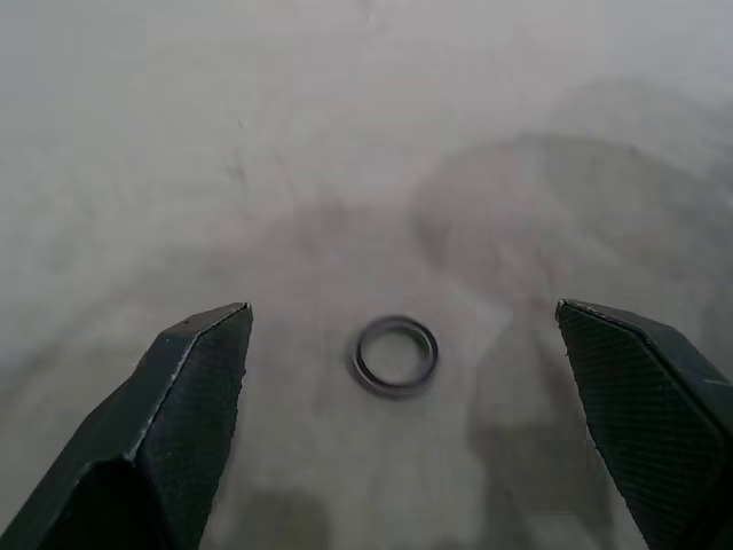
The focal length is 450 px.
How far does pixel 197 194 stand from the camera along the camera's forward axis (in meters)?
0.13

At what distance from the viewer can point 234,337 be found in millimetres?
100

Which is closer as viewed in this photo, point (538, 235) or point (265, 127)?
point (538, 235)

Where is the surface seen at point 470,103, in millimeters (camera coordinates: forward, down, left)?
(168, -66, -40)

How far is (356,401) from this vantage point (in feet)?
0.31

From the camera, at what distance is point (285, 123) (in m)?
0.16

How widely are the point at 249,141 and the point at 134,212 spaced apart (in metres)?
0.04

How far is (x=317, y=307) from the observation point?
0.362 feet

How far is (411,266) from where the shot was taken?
120 mm

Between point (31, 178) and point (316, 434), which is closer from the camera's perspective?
point (316, 434)

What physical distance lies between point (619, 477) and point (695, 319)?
2.14 inches

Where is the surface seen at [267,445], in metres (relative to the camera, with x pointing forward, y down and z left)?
(0.087, 0.032, 0.019)

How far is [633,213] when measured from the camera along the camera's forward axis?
136mm

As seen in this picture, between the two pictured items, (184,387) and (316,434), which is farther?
(316,434)

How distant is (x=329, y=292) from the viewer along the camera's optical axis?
0.372ft

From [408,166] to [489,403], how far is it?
0.08 metres

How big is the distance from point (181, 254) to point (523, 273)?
9.1cm
